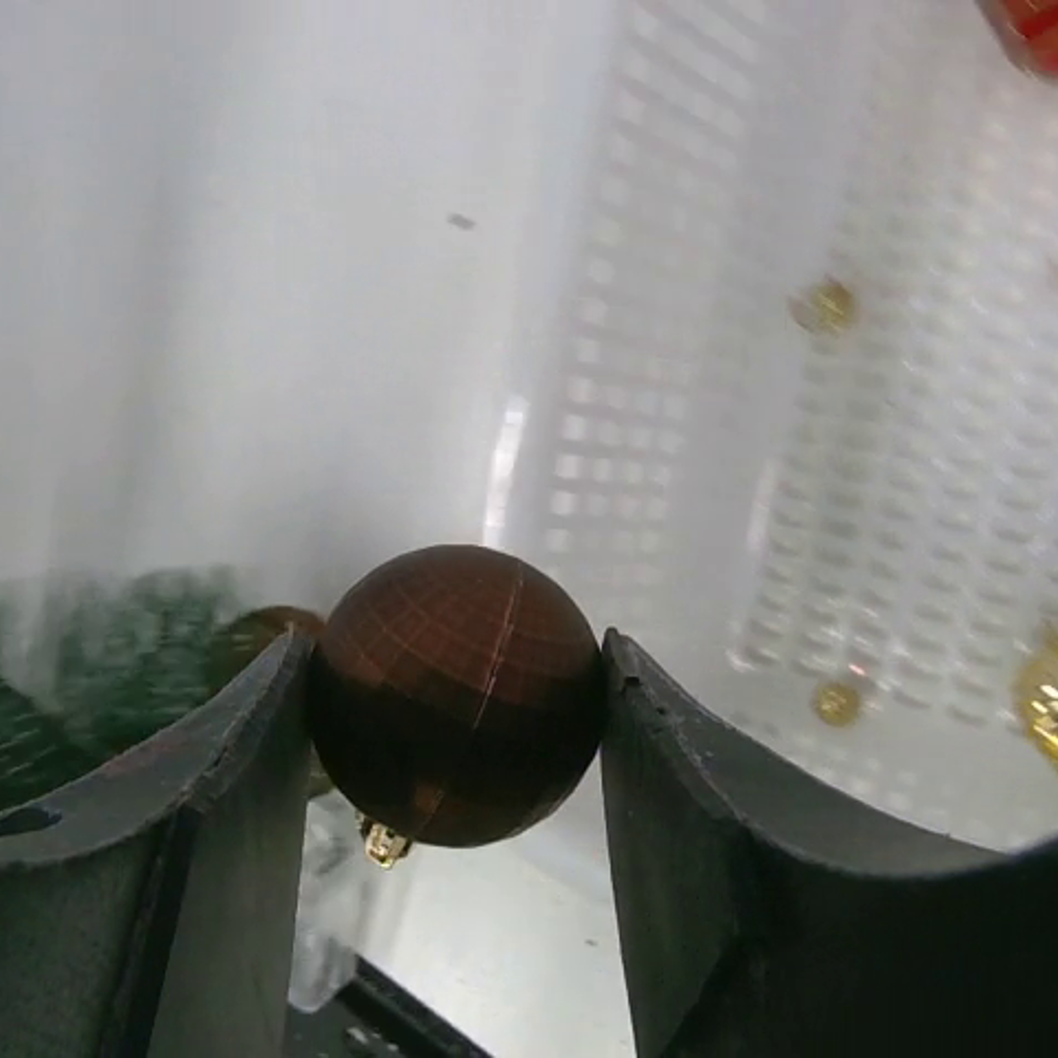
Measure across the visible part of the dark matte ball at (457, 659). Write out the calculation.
Physical span ≈ 4.6 cm
Opposite edges: (457, 545), (457, 845)
Span in the image = 845 − 545 = 300 px
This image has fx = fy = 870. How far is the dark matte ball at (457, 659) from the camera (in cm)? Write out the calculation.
Distance from the camera = focal length × physical span ÷ span in the image = 870 × 4.6 ÷ 300 = 13.3 cm
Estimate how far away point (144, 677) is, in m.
0.289
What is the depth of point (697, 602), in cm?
30.7
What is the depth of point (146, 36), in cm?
46.3
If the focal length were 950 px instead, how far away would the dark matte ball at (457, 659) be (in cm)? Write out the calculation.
Distance from the camera = focal length × physical span ÷ span in the image = 950 × 4.6 ÷ 300 = 14.6 cm
